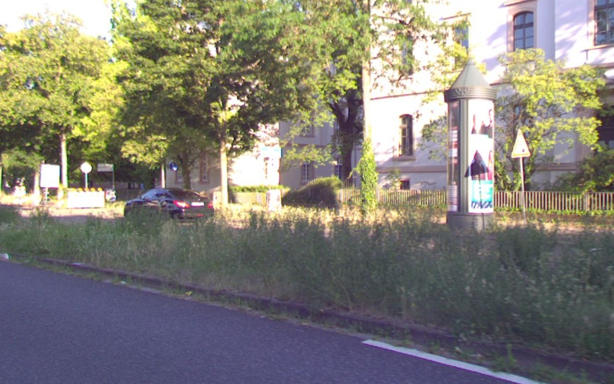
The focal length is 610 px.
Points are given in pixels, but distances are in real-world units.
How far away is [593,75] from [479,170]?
5750mm

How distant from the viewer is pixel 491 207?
18.6 m

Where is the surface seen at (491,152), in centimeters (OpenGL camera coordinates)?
(585, 122, -1879)

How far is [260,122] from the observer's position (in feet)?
92.8

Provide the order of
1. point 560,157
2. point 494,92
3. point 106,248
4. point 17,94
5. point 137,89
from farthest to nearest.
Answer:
point 17,94 → point 137,89 → point 560,157 → point 494,92 → point 106,248

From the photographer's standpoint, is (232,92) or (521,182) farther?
(232,92)

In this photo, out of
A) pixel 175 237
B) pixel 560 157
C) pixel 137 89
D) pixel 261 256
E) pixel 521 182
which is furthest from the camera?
pixel 137 89

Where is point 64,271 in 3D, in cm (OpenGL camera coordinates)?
(-374, -119, -989)

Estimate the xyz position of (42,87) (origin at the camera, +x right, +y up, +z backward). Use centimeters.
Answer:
(-2116, 820, -5071)

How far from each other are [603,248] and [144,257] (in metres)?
6.69

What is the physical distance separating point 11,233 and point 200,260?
711 centimetres

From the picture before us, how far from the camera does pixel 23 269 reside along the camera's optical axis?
34.5 feet

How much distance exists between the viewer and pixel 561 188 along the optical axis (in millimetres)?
21122

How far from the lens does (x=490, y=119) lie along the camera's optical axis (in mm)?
18677

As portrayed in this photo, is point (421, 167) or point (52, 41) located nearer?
point (421, 167)

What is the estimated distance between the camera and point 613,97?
23.4 m

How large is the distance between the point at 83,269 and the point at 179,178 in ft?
135

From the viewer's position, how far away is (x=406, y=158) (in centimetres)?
3195

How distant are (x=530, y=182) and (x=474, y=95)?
574 centimetres

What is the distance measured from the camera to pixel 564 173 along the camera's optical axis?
25.0 metres

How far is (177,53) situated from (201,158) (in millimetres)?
17932

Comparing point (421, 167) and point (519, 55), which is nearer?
point (519, 55)

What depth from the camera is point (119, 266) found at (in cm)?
941
